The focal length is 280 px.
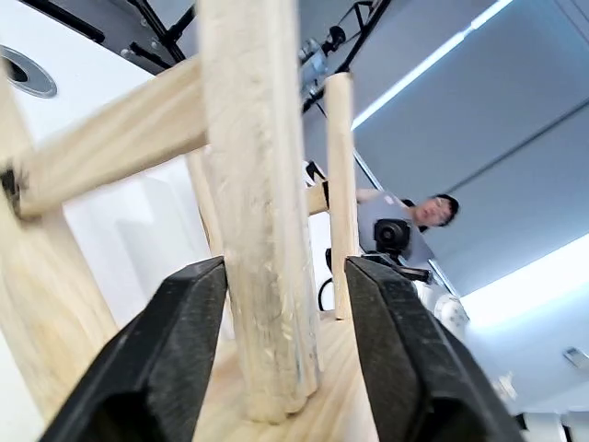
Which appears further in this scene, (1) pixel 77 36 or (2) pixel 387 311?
(1) pixel 77 36

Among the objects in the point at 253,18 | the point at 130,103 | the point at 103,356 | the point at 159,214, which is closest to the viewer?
the point at 103,356

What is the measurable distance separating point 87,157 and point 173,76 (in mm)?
51

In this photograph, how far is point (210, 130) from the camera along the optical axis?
0.09m

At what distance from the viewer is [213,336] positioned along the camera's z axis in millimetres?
82

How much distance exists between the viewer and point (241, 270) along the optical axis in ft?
0.30

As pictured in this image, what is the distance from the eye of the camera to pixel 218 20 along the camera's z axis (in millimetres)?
89

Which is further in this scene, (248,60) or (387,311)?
(248,60)

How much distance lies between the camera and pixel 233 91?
0.09 metres

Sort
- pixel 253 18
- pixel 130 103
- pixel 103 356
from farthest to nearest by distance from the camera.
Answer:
1. pixel 130 103
2. pixel 253 18
3. pixel 103 356

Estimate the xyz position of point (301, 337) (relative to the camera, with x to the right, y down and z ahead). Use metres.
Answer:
(0.002, 0.034, 0.098)

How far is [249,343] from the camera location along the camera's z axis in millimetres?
97

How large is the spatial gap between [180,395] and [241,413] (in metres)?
0.06

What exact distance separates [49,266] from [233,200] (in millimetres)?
105

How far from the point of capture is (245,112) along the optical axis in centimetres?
8.8

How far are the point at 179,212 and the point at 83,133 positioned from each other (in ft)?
0.70

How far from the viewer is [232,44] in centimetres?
8.8

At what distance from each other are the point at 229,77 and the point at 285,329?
0.08 meters

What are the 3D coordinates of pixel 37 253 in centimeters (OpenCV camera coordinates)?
(-11.8, 0.6, 12.7)

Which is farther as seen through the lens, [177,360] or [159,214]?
[159,214]

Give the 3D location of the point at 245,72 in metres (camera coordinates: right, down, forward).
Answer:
(-0.016, -0.053, 0.088)

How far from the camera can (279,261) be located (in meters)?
0.09
